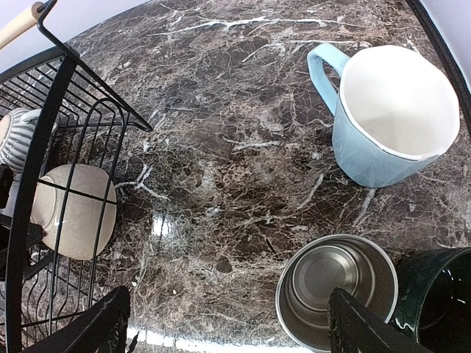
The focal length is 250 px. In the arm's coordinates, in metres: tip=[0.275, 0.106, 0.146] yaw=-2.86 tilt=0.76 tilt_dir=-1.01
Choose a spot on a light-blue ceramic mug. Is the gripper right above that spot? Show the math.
Light-blue ceramic mug: pixel (394, 108)
Where the gripper would land: (268, 272)
Gap right in the picture ≈ 0.122 m
Gap up in the picture ≈ 0.129 m
Picture right, in the arm's axes = (cos(yaw), sin(yaw)) = (cos(-2.86), sin(-2.86)) = (-0.961, -0.278)
Picture up, in the arm's axes = (-sin(yaw), cos(yaw)) = (0.278, -0.961)
Move = gap right × picture right + gap up × picture up = 0.122 × (-0.961, -0.278) + 0.129 × (0.278, -0.961) = (-0.081, -0.158) m
New position = tip + move = (0.275, 0.106) + (-0.081, -0.158) = (0.194, -0.052) m
Distance to move = √((-0.081)² + (-0.158)²) = 0.178 m
Lined up (within 0.02 m)? 0.178 ≥ 0.02, so no
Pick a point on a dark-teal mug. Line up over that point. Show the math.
Dark-teal mug: pixel (425, 315)
Where the gripper would land: (268, 272)
Gap right in the picture ≈ 0.130 m
Gap up in the picture ≈ -0.041 m
Picture right, in the arm's axes = (cos(yaw), sin(yaw)) = (cos(-2.86), sin(-2.86)) = (-0.961, -0.278)
Picture up, in the arm's axes = (-sin(yaw), cos(yaw)) = (0.278, -0.961)
Move = gap right × picture right + gap up × picture up = 0.130 × (-0.961, -0.278) + (-0.041) × (0.278, -0.961) = (-0.136, 0.003) m
New position = tip + move = (0.275, 0.106) + (-0.136, 0.003) = (0.139, 0.109) m
Distance to move = √((-0.136)² + 0.003²) = 0.136 m
Lined up to begin with (within 0.02 m)? 0.136 ≥ 0.02, so no
